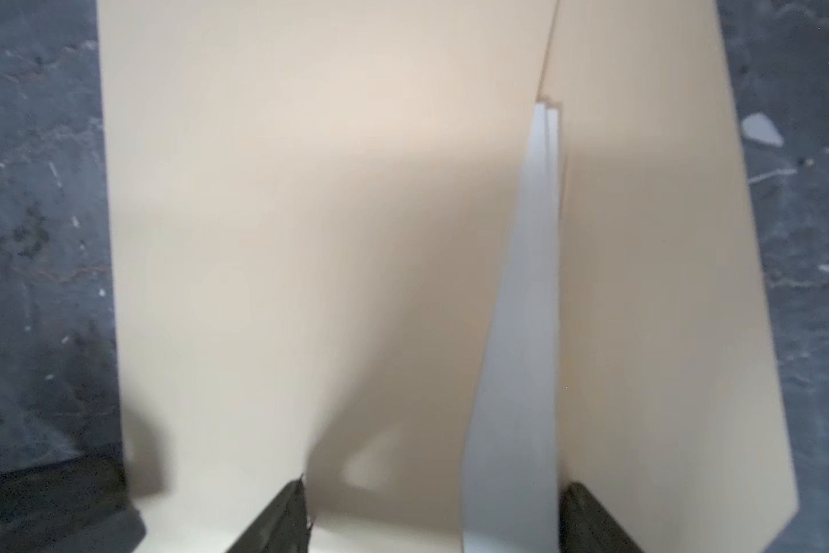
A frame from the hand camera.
depth to the letter seen at (515, 352)	0.09m
side shift to align with the letter seen at (515, 352)	Right by 0.02m
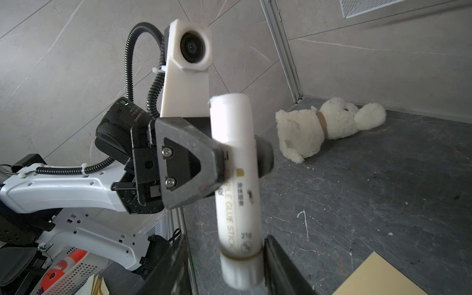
depth to the white plastic glue stick seen at (237, 217)	0.08m
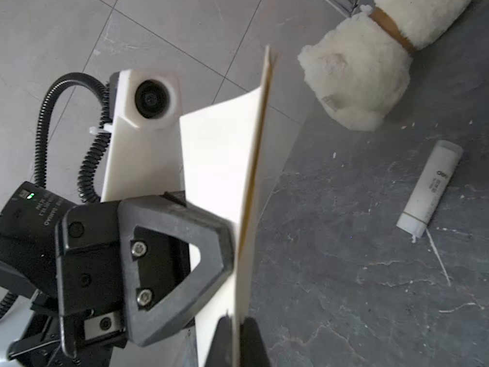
depth to the white glue stick	0.33m
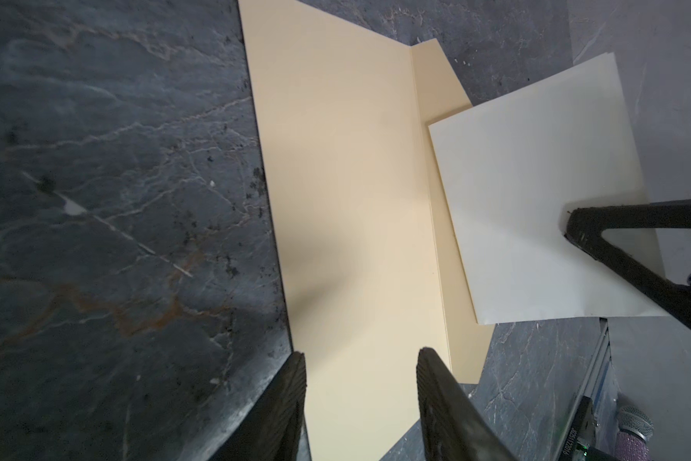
depth to the letter	0.15m
